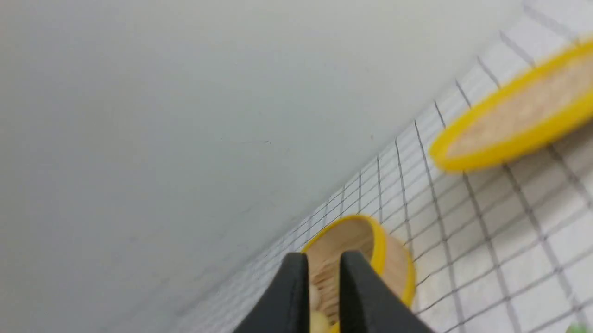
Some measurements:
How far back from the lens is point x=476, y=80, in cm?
64.4
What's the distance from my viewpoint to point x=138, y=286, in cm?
90.3
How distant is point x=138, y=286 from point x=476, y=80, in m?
0.771
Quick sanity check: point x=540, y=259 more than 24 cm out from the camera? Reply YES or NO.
YES
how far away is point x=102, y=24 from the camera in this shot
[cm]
63.5
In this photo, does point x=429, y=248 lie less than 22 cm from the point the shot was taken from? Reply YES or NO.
NO
